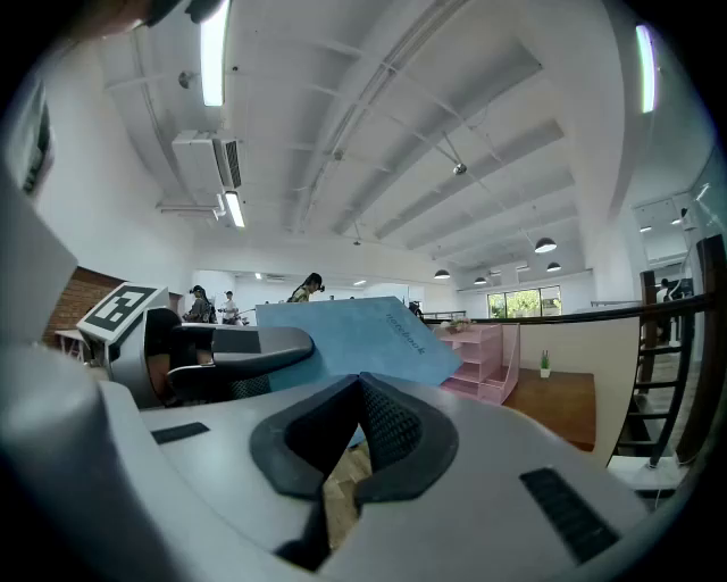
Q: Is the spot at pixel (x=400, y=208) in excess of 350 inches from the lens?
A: No
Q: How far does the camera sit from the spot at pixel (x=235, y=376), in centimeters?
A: Approximately 9.2 centimeters.
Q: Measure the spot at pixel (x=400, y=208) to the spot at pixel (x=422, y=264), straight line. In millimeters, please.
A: About 2814 millimeters, straight-line.
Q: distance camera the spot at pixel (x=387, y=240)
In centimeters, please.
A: 586.0 centimeters from the camera.
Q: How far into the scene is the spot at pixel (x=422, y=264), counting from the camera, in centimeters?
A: I'd say 643.6 centimeters.
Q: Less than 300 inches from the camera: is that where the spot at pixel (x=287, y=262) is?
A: Yes
